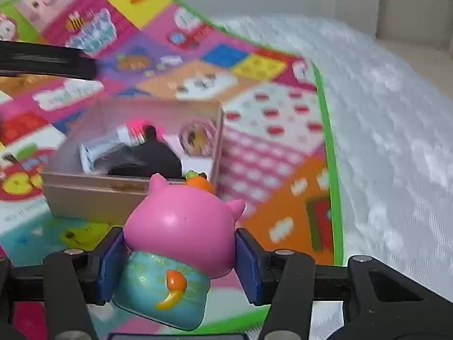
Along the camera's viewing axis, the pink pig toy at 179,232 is 12.1cm out.
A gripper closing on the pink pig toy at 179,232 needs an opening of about 4.1cm.
